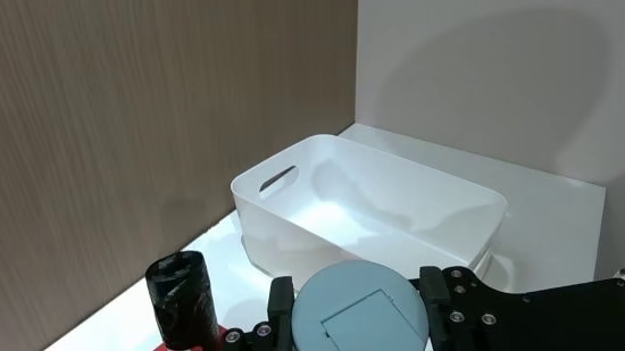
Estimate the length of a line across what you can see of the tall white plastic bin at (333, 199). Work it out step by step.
Actual size ≈ 31.6 cm
Edges: (240, 216), (502, 197)
Apparent size = sqrt((502 - 240)^2 + (216 - 197)^2) = 263 px
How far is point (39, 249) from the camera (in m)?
0.448
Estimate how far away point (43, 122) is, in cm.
42.1
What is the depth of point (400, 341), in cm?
16.0
